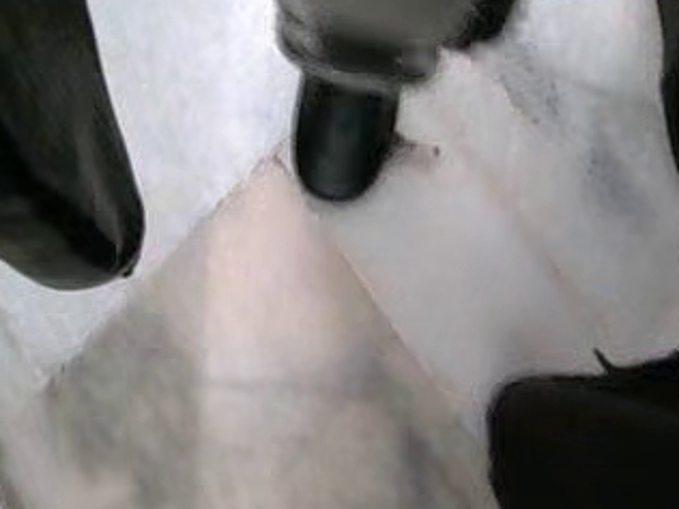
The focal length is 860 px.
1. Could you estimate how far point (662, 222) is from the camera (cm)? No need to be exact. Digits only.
61
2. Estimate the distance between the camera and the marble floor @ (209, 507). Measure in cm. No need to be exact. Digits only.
61
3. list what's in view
Pale marble-look tiles, black gripper fingers, dark rounded-tip part
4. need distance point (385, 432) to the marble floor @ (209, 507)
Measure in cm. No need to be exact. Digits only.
14
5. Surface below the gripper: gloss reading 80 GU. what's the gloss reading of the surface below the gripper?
The gloss reading is 80 GU.
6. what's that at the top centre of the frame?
It's a dark grey part with a black, rounded cylindrical tip pointing down.
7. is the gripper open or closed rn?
It looks open, with the fingers spread apart.
